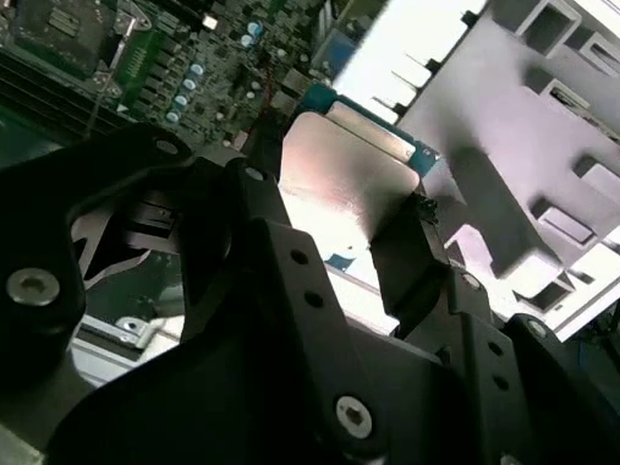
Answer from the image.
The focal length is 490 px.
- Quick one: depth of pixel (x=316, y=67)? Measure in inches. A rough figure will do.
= 9
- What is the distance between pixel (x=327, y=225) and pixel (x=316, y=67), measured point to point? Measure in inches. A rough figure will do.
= 4
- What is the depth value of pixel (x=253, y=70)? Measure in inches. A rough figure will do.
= 13
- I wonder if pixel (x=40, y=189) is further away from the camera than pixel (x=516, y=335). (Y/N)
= N
